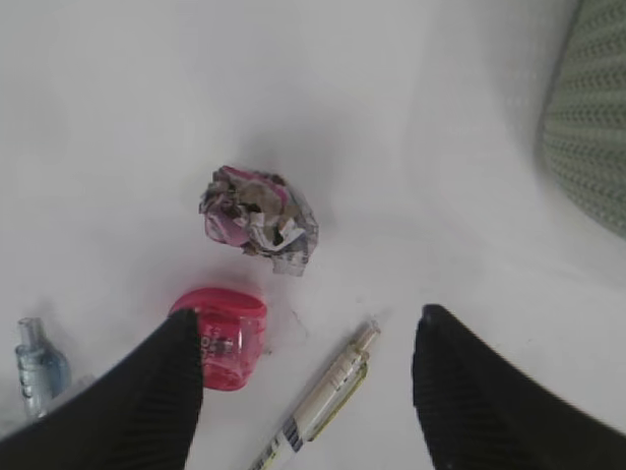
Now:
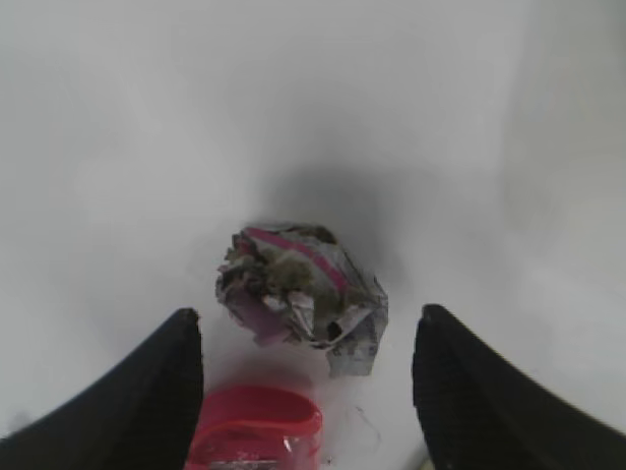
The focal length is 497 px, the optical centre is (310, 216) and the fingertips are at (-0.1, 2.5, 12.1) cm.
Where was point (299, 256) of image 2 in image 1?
[258, 181]
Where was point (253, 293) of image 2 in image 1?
[225, 211]
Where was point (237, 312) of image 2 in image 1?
[213, 220]
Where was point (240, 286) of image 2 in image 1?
[217, 203]
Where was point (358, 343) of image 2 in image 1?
[295, 253]
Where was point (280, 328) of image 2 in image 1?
[241, 234]
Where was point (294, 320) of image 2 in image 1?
[252, 237]
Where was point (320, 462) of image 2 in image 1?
[263, 350]
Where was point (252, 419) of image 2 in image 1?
[218, 303]
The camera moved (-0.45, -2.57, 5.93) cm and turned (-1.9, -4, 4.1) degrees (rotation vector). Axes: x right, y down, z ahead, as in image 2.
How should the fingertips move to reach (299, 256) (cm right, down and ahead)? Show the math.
In image 1: (258, 181)
Lens distortion: small
With the camera's turn undone = (258, 181) rotated by (1.9, 4, -4.1) degrees = (290, 167)
Disparity in y = 167 - 256 = -89 px
Pixels from centre = 167 - 216 = -49 px
Depth = (focal length * move down - pixels from centre * move ahead) / disparity = (497 * (-2.57) - (-49) * 5.93) / (-89) = (-1277.29 - (-290.57)) / (-89) = -986.72 / (-89) = 11.1 cm
Right of the camera = (x - centre x) * depth / focal length = (299 - 310) * 11.1 / 497 = -0.2 cm
Down from the camera = (y - centre y) * depth / focal length = (256 - 216) * 11.1 / 497 = 0.9 cm
Offset = (right, down, depth) - fingertips = (-0.2, 0.9, 11.1) - (-0.1, 2.5, 12.1) = (-0.1, -1.6, -1.0) cm
If I closed now, would that point be between the fingertips? no
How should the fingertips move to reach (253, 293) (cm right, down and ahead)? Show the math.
In image 1: (225, 211)
Lens distortion: small
With the camera's turn undone = (225, 211) rotated by (1.9, 4, -4.1) degrees = (260, 199)
Disparity in y = 199 - 293 = -94 px
Pixels from centre = 199 - 216 = -17 px
Depth = (focal length * move down - pixels from centre * move ahead) / disparity = (497 * (-2.57) - (-17) * 5.93) / (-94) = (-1277.29 - (-100.81)) / (-94) = -1176.48 / (-94) = 12.5 cm
Right of the camera = (x - centre x) * depth / focal length = (253 - 310) * 12.5 / 497 = -1.4 cm
Down from the camera = (y - centre y) * depth / focal length = (293 - 216) * 12.5 / 497 = 1.9 cm
Offset = (right, down, depth) - fingertips = (-1.4, 1.9, 12.5) - (-0.1, 2.5, 12.1) = (-1.3, -0.6, 0.4) cm
If I closed now, would that point be between the fingertips? maybe
